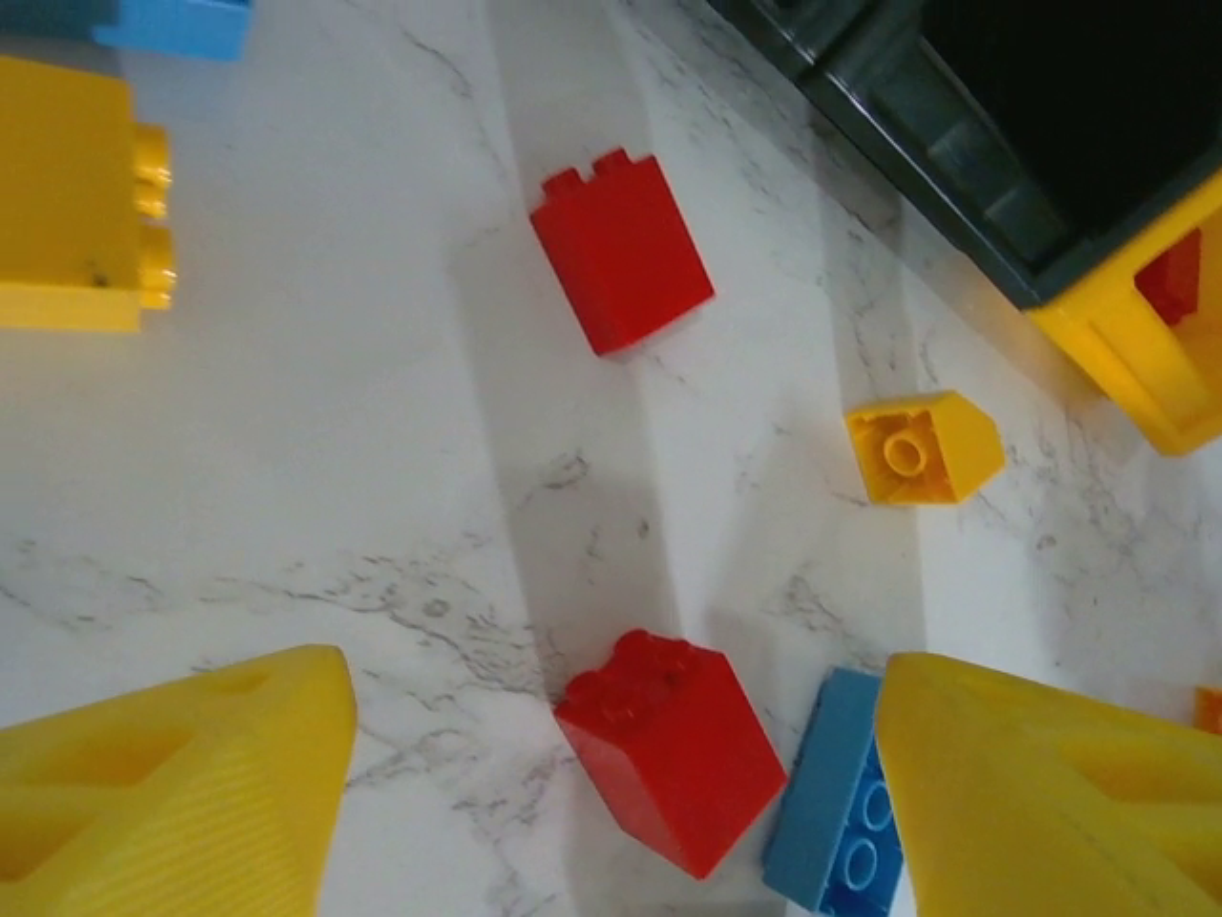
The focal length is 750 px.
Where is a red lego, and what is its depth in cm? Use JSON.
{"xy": [659, 725], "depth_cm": 15.6}
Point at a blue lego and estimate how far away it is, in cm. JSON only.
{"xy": [205, 39], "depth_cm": 13.2}
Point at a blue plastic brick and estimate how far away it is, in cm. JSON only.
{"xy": [833, 858], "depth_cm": 19.3}
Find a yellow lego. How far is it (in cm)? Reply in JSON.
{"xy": [86, 256], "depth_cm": 10.5}
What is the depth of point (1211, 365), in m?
0.298
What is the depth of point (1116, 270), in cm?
23.8
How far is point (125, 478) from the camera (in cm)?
13.2
